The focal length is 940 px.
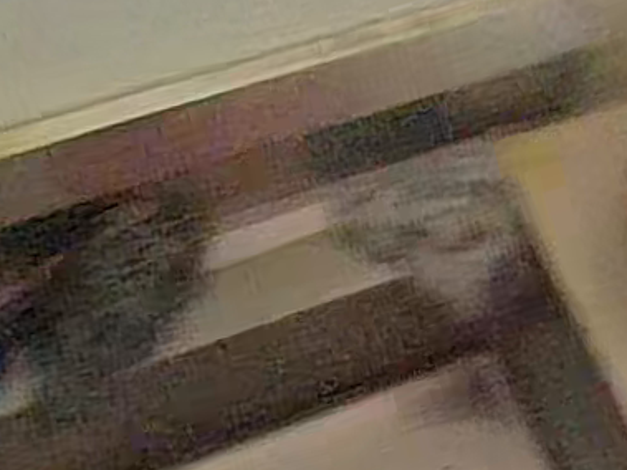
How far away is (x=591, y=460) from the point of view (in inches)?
30.20

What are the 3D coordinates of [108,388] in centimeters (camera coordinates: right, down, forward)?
(-15.1, 11.6, 71.6)

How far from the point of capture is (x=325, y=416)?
77.8 cm

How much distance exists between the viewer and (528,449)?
30.78 inches

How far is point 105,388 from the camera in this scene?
71.5 cm

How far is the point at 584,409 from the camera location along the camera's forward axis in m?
0.77

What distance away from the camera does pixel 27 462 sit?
0.69 m

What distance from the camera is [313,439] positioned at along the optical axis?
77.6 centimetres

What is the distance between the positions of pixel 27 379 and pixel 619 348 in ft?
1.36

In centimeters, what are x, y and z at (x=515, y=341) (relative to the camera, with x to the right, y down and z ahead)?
(17.2, 9.1, 78.3)

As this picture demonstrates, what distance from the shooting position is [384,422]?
78.5cm

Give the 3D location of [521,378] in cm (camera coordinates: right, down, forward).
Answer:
(17.9, 12.3, 78.4)

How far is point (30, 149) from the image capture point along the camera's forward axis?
0.69 m
